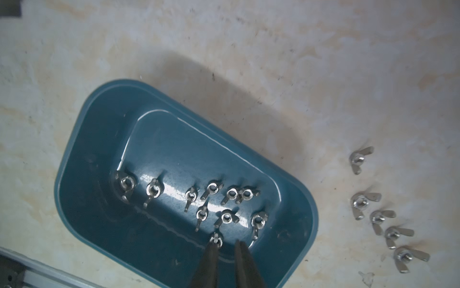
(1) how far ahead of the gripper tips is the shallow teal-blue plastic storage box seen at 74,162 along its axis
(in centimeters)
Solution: I'd say 7.9 cm.
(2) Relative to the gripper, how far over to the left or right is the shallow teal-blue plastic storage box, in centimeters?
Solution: For the shallow teal-blue plastic storage box: 16.2 cm left.
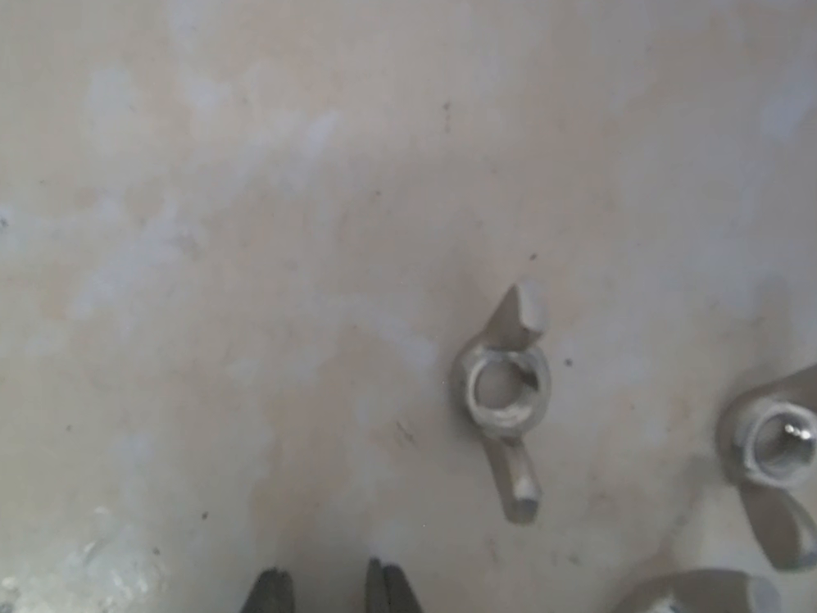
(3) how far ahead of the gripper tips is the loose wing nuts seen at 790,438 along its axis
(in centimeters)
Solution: I'd say 0.9 cm.
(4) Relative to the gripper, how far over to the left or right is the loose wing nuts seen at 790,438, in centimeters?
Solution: For the loose wing nuts seen at 790,438: 7.2 cm right.
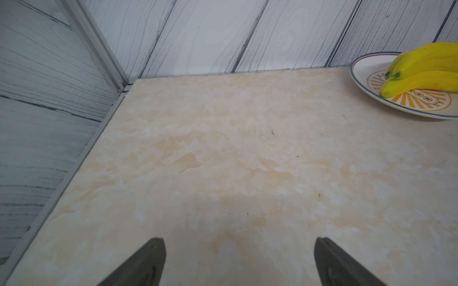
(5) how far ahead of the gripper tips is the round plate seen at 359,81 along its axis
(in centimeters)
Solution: I'd say 25.1 cm.
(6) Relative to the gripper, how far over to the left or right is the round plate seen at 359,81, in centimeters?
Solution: For the round plate seen at 359,81: 23.1 cm right.
